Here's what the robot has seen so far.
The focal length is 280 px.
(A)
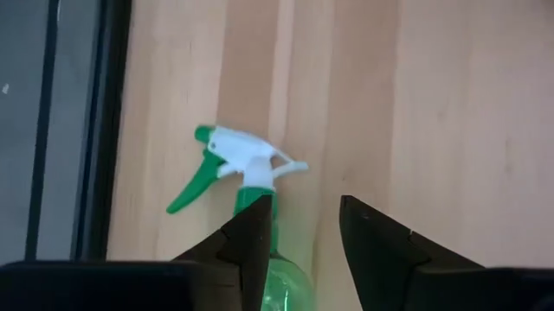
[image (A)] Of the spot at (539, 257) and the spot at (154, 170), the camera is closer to the spot at (539, 257).
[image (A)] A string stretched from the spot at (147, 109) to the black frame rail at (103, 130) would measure 4.3 centimetres.
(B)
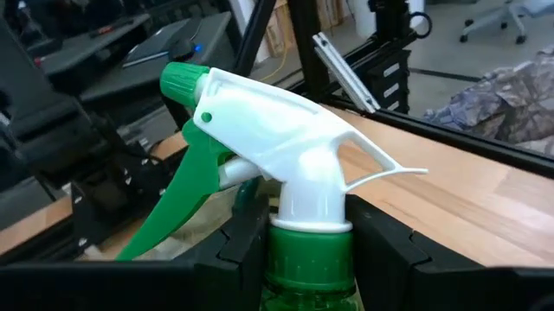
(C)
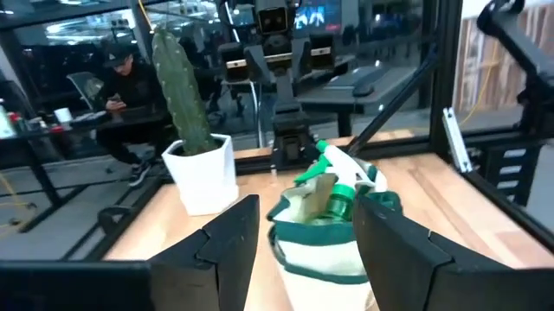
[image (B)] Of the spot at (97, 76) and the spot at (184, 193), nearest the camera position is the spot at (184, 193).
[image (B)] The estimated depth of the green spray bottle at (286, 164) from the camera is 10.0 centimetres.
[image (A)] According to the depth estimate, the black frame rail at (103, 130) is 25.4 centimetres from the camera.
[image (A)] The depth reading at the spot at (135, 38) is 26.7 centimetres.
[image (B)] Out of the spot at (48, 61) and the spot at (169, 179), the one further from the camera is the spot at (48, 61).
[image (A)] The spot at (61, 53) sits 28.4 centimetres from the camera.
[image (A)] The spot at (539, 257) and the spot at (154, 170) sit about 30.1 centimetres from each other.
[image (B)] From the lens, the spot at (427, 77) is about 205.6 centimetres away.
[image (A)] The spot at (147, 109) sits 26.0 centimetres from the camera.
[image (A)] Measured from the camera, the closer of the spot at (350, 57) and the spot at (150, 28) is the spot at (350, 57).
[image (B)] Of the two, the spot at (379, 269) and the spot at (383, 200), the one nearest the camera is the spot at (379, 269).
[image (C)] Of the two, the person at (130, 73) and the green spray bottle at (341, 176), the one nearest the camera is the green spray bottle.
